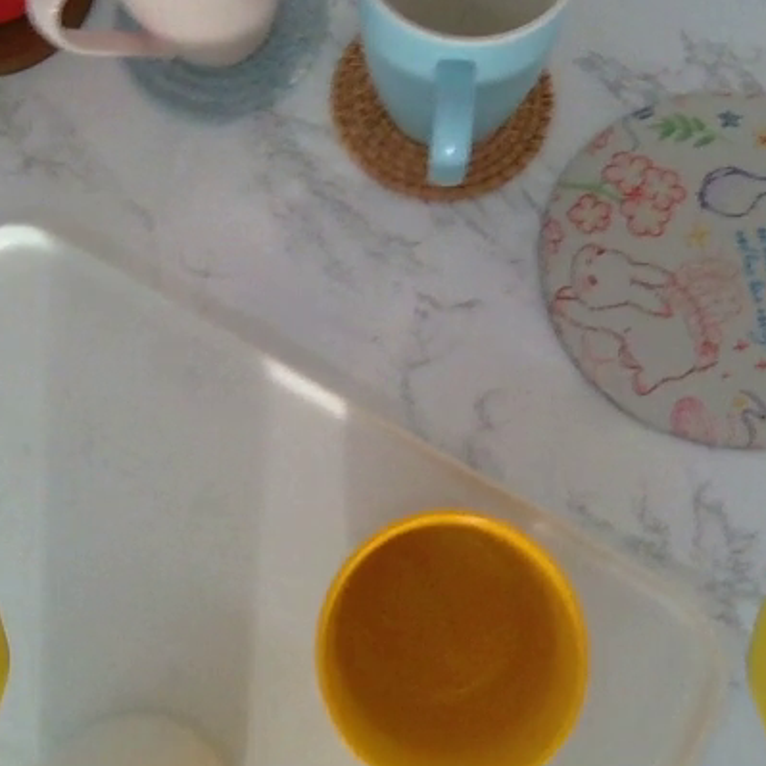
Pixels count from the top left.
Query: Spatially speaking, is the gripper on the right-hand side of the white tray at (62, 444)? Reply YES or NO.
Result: YES.
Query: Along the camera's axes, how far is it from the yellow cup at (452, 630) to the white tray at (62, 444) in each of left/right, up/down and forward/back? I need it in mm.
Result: Left by 170 mm / up by 72 mm / forward by 28 mm.
